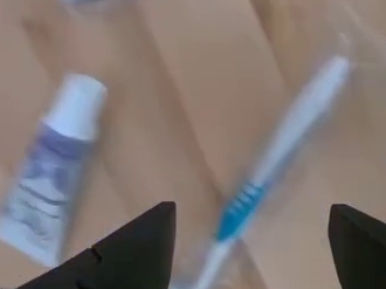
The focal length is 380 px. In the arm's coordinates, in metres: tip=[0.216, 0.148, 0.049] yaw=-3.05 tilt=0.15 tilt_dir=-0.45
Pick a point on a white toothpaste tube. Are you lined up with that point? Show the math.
White toothpaste tube: at (52, 178)
Where the gripper would land: (265, 161)
Gap right in the image ≈ -0.088 m
Gap up in the image ≈ -0.007 m
Image right, in the arm's axes = (cos(yaw), sin(yaw)) = (cos(-3.05), sin(-3.05)) = (-0.996, -0.091)
Image up, in the arm's axes = (-sin(yaw), cos(yaw)) = (0.091, -0.996)
Move = gap right × image right + gap up × image up = -0.088 × (-0.996, -0.091) + (-0.007) × (0.091, -0.996) = (0.087, 0.015) m
Target = tip + move = (0.216, 0.148) + (0.087, 0.015) = (0.303, 0.163) m
Distance to move = √(0.087² + 0.015²) = 0.088 m
Lined up (within 0.02 m)? 0.088 ≥ 0.02, so no
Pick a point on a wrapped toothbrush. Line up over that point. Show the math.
Wrapped toothbrush: at (279, 156)
Where the gripper would land: (265, 161)
Gap right in the image ≈ 0.006 m
Gap up in the image ≈ 0.002 m
Image right, in the arm's axes = (cos(yaw), sin(yaw)) = (cos(-3.05), sin(-3.05)) = (-0.996, -0.091)
Image up, in the arm's axes = (-sin(yaw), cos(yaw)) = (0.091, -0.996)
Move = gap right × image right + gap up × image up = 0.006 × (-0.996, -0.091) + 0.002 × (0.091, -0.996) = (-0.006, -0.003) m
Target = tip + move = (0.216, 0.148) + (-0.006, -0.003) = (0.210, 0.145) m
Distance to move = √((-0.006)² + (-0.003)²) = 0.007 m
Lined up before moving (within 0.02 m)? 0.007 < 0.02, so yes
